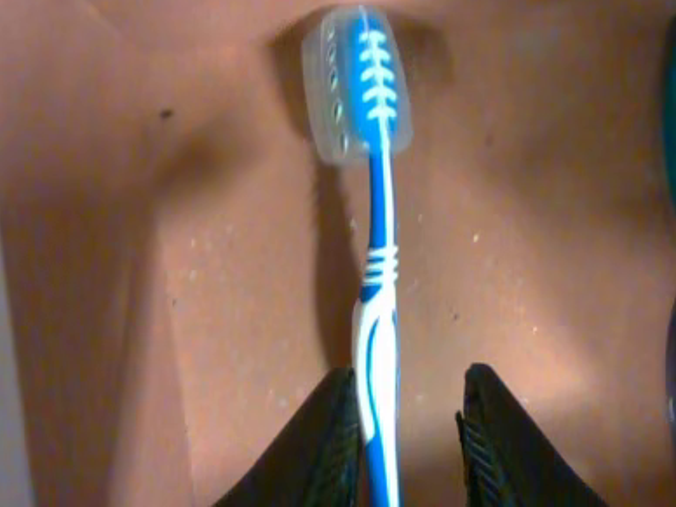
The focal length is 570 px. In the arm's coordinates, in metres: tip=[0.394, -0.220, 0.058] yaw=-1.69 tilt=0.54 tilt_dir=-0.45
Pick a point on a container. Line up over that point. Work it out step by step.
Container: pixel (141, 225)
Spot straight below the gripper: (369, 326)
Error right in the image: about -0.058 m
Error up in the image: about 0.028 m
Image right, in the arm's axes = (cos(yaw), sin(yaw)) = (cos(-1.69), sin(-1.69)) = (-0.119, -0.993)
Image up, in the arm's axes = (-sin(yaw), cos(yaw)) = (0.993, -0.119)
Move = error right * image right + error up * image up = -0.058 * (-0.119, -0.993) + 0.028 * (0.993, -0.119) = (0.035, 0.054) m
New position = tip + move = (0.394, -0.220) + (0.035, 0.054) = (0.429, -0.166) m
Length of the move = sqrt(0.035^2 + 0.054^2) = 0.064 m
Lined up to begin with (within 0.02 m)? 0.064 >= 0.02, so no
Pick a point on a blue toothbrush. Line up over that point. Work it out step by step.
Blue toothbrush: pixel (358, 100)
Spot straight below the gripper: (369, 326)
Error right in the image: about -0.006 m
Error up in the image: about 0.059 m
Image right, in the arm's axes = (cos(yaw), sin(yaw)) = (cos(-1.69), sin(-1.69)) = (-0.119, -0.993)
Image up, in the arm's axes = (-sin(yaw), cos(yaw)) = (0.993, -0.119)
Move = error right * image right + error up * image up = -0.006 * (-0.119, -0.993) + 0.059 * (0.993, -0.119) = (0.059, -0.001) m
New position = tip + move = (0.394, -0.220) + (0.059, -0.001) = (0.453, -0.221) m
Length of the move = sqrt(0.059^2 + (-0.001)^2) = 0.059 m
Lined up to begin with (within 0.02 m)? 0.059 >= 0.02, so no
